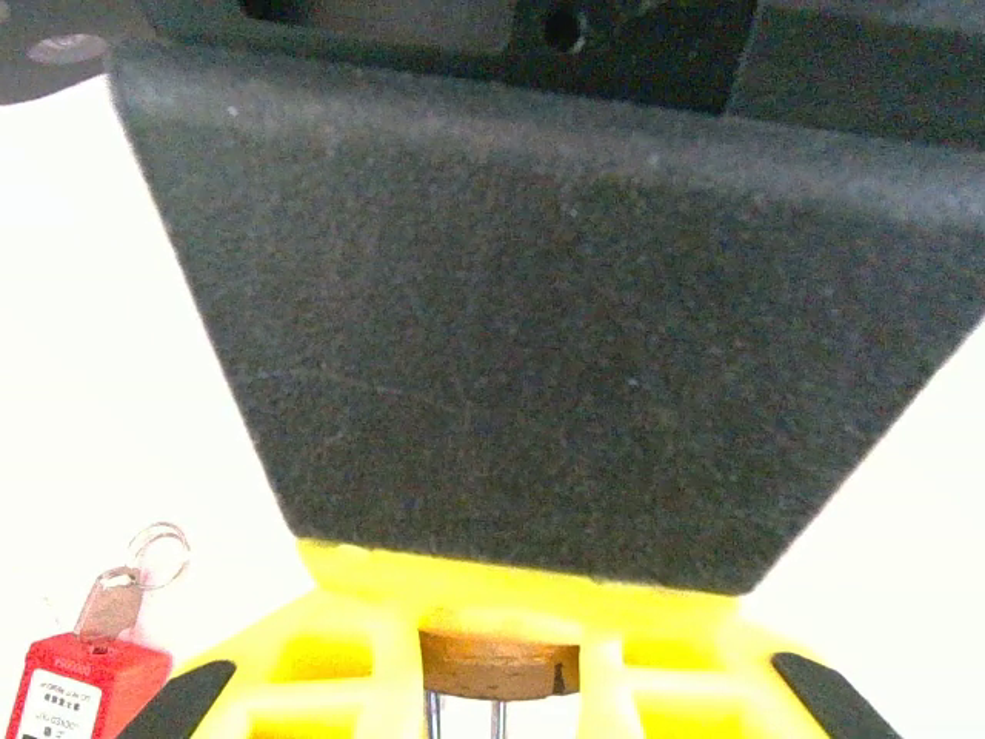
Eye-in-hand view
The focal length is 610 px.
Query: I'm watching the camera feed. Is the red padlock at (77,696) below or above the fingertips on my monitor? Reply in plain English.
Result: In the shot, the red padlock at (77,696) is below the fingertips.
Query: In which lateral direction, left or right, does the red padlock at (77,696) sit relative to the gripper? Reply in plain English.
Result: Left.
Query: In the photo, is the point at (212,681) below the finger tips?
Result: Yes.
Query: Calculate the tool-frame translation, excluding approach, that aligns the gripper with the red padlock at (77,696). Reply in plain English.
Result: Shift 13.2 cm to the left and 10.2 cm down.
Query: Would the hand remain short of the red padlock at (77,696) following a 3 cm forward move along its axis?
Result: Yes
